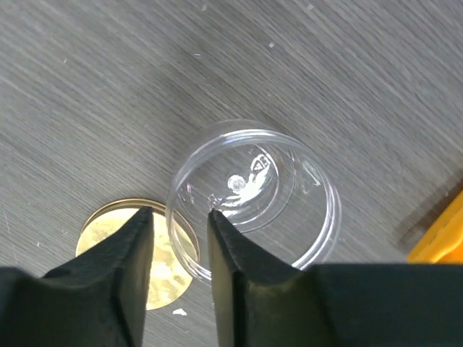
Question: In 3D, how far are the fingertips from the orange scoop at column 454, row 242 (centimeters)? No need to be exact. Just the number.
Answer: 17

